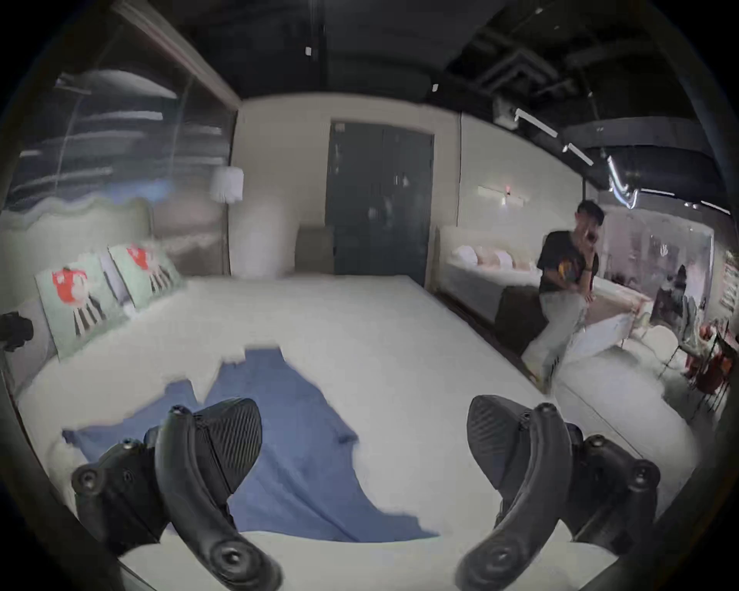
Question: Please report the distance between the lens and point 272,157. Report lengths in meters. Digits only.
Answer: 2.33

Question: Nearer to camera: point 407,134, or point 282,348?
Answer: point 282,348

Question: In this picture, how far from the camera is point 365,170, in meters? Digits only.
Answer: 2.57

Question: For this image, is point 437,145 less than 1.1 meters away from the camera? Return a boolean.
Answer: false

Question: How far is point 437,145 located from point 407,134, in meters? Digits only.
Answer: 0.47

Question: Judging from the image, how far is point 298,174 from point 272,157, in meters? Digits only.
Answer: 0.45

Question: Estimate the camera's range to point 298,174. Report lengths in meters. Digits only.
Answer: 2.46

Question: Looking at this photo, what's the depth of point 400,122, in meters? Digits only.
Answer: 2.39

